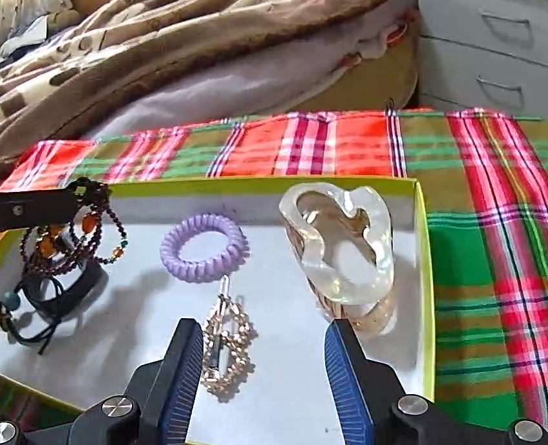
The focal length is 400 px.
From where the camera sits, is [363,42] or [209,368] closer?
[209,368]

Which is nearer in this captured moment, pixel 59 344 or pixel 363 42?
pixel 59 344

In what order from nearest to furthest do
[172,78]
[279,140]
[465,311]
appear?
1. [465,311]
2. [279,140]
3. [172,78]

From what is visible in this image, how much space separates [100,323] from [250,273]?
9.2cm

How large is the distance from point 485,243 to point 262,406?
0.494ft

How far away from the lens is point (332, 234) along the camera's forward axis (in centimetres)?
18.8

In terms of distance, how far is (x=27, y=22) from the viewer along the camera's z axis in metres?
1.891

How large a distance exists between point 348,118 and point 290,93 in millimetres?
332

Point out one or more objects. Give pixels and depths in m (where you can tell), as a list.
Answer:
- purple coil hair tie (203, 248)
- black cord bracelet (50, 302)
- brown blanket (198, 25): 0.594 m
- gold chain clip (227, 347)

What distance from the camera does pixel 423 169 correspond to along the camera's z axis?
0.261m

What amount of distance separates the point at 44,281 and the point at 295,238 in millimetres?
168

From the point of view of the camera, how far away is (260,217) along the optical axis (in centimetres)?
24.5

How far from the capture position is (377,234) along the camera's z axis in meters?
0.174

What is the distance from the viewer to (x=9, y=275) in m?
0.242

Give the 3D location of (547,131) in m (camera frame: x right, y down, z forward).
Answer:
(0.232, -0.078, 0.272)

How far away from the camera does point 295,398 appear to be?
160mm

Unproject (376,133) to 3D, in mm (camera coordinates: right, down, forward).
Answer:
(80, -69, 297)

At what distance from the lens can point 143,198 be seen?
0.259 metres
